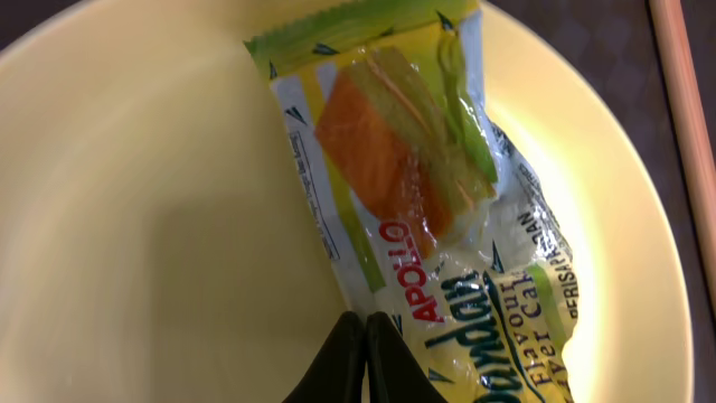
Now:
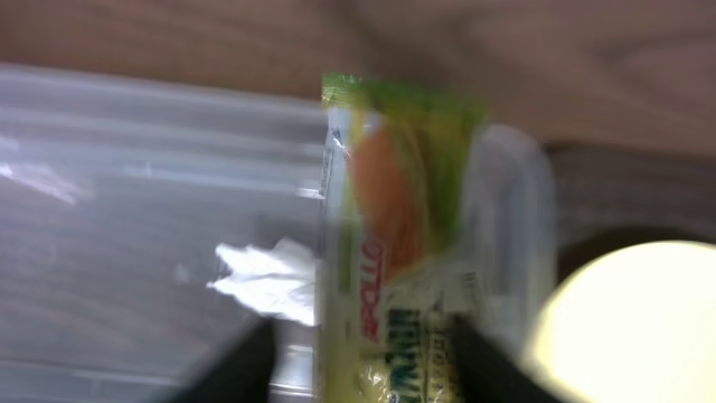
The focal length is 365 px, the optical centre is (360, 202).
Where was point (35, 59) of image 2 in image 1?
out of view
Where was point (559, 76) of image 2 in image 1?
out of view
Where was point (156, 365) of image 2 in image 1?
out of view
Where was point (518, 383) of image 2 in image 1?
on the gripper
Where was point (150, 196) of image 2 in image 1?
out of view
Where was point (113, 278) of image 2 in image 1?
out of view
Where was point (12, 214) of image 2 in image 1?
out of view
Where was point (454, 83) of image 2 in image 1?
out of view
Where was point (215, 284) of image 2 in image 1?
out of view
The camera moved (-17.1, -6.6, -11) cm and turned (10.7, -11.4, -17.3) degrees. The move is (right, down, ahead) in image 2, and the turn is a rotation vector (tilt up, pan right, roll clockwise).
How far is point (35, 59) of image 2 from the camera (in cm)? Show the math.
Match in image 1: out of view, so can't triangulate
Depth by eye: about 24.6 cm
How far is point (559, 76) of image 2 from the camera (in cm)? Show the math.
Match in image 1: out of view, so can't triangulate
Depth by eye: about 25.3 cm
